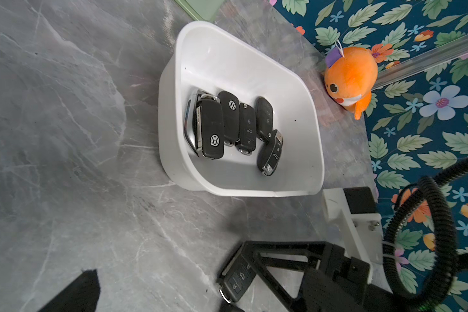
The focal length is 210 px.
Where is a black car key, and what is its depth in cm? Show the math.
Position in the image: (229, 102)
Opposite edges: (227, 91), (234, 144)
Apparent size = √((234 - 227)² + (144 - 91)²) = 53 px
True size ≈ 6.6 cm
Distance = focal length × true size / apparent size = 210 × 6.6 / 53 = 26.2 cm
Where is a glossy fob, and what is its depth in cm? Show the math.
Position in the image: (210, 146)
Opposite edges: (196, 125), (223, 125)
Apparent size = 223 - 196 = 27 px
True size ≈ 3.1 cm
Distance = focal length × true size / apparent size = 210 × 3.1 / 27 = 24.1 cm
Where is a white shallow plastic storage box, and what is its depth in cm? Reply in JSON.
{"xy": [214, 63], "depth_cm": 26.1}
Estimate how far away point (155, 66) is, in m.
0.247
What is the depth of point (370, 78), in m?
0.454
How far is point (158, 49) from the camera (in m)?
0.254
